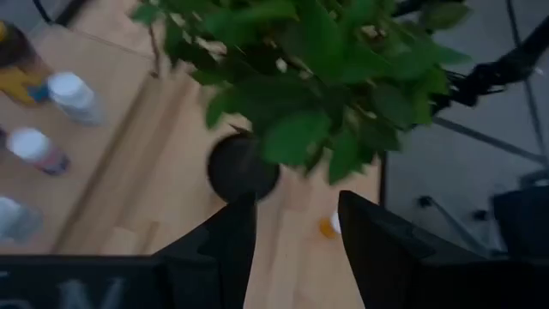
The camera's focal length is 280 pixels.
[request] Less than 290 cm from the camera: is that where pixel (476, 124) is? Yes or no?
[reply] Yes.
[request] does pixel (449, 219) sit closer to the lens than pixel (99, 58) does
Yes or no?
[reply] No.
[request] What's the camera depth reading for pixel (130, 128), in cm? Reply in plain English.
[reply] 52.2 cm from the camera.
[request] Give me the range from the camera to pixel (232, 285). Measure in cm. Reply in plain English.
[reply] About 6.9 cm from the camera.
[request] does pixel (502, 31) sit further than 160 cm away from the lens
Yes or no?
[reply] Yes.
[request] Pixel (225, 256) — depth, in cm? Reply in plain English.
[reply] 6.1 cm from the camera.
